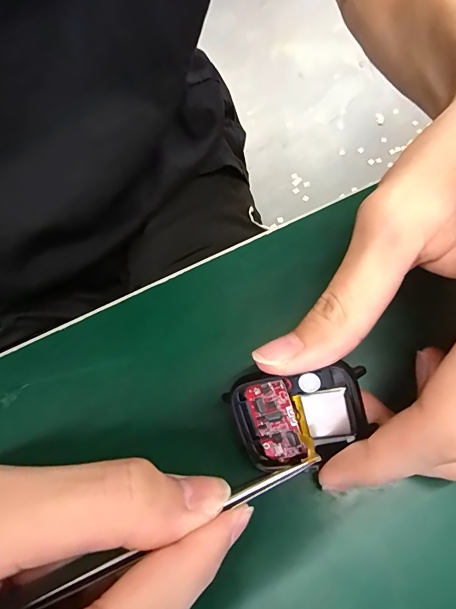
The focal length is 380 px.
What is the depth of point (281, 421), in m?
0.129
